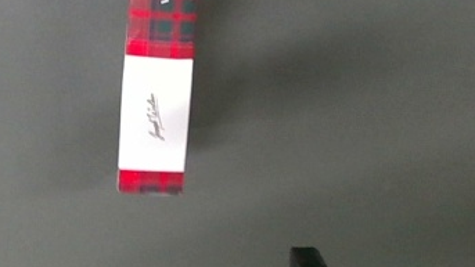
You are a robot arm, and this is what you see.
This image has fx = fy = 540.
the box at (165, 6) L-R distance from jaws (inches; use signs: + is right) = +0.4
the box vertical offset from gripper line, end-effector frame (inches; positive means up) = +2.8
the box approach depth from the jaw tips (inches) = 5.9
